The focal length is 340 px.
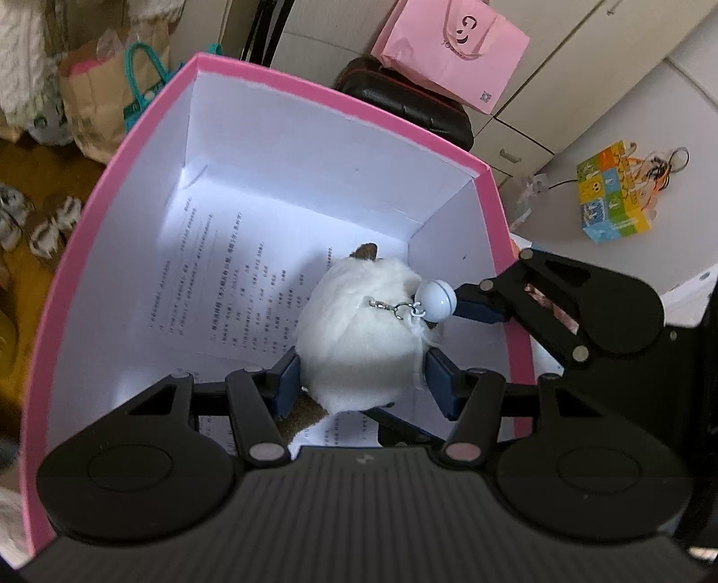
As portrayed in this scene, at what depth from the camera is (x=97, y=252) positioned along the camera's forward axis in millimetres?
99

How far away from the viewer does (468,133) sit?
76.0 centimetres

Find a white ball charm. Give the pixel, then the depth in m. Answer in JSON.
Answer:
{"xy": [435, 299], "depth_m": 0.140}

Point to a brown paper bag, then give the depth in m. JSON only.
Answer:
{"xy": [97, 112], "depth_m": 0.529}

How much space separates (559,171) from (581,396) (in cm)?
126.1

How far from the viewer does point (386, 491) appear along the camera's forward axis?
0.159 ft

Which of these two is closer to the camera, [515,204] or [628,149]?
[628,149]

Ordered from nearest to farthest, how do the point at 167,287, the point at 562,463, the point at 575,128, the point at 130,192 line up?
the point at 562,463 → the point at 130,192 → the point at 167,287 → the point at 575,128

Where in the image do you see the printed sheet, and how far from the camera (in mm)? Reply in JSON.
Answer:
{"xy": [216, 287], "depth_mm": 203}

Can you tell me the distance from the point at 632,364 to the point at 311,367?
13.3cm

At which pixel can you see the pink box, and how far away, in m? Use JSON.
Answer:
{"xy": [81, 251], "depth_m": 0.086}

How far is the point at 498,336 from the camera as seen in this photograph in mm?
175

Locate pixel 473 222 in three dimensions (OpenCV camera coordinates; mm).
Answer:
(75, -37, 216)

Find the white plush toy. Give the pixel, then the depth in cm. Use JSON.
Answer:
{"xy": [359, 337], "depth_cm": 13.5}

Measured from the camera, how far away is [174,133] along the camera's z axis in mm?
158

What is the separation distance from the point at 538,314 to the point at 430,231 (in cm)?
13.9

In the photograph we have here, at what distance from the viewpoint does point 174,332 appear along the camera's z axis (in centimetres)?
17.9

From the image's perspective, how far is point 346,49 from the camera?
723 mm

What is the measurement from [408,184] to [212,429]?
0.674 ft

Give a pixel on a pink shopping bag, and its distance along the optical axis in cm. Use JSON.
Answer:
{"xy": [453, 50], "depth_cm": 61.4}

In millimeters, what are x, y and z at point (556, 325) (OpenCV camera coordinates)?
(83, 21, 125)

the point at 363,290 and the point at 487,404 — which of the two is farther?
the point at 363,290

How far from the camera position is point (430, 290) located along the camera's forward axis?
5.57 inches
